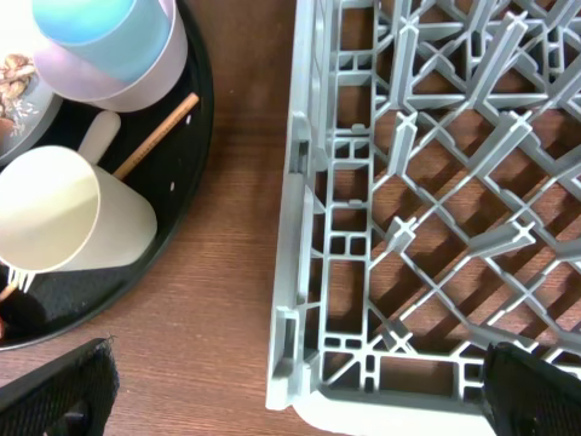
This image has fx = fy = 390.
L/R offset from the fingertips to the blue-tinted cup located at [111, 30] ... left: 11.7 centimeters
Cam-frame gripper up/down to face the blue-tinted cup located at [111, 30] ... up
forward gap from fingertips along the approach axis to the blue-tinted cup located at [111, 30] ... 19.2 centimeters
